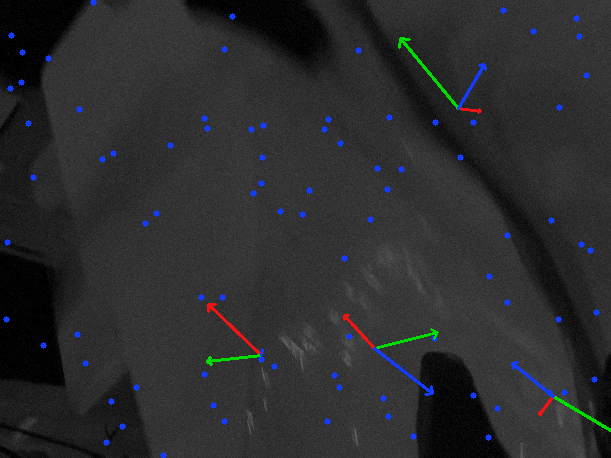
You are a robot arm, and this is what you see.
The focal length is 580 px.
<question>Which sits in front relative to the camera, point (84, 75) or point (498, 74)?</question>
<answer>Point (498, 74).</answer>
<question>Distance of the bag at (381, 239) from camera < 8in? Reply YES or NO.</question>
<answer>NO.</answer>
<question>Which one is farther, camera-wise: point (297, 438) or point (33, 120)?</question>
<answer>Point (33, 120).</answer>
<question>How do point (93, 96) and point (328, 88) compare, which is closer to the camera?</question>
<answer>Point (328, 88).</answer>
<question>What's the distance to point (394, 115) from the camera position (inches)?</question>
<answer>15.1in.</answer>
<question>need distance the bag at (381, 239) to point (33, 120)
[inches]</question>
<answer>95.9in.</answer>
